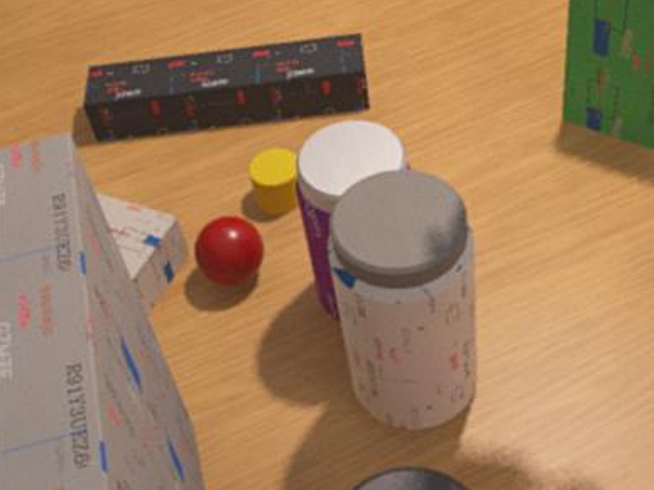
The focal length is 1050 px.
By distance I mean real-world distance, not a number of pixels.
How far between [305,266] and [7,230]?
0.957ft

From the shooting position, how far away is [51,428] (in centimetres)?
32.8

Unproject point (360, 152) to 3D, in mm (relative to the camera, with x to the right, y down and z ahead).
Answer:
(18, -49, 550)

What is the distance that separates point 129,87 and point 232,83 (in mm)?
73

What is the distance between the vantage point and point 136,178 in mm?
724

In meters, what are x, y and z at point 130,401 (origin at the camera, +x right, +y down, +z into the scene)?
(-0.073, 0.058, 0.397)

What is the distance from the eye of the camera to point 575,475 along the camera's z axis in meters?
0.55

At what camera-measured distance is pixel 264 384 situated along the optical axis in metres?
0.60

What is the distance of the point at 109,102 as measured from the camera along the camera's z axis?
2.370 ft

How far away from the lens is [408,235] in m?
0.48

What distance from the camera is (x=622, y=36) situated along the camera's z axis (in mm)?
628

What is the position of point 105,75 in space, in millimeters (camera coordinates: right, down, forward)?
(-157, -120, 740)

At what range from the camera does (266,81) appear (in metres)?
0.71

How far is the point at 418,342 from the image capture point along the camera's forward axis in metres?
0.51
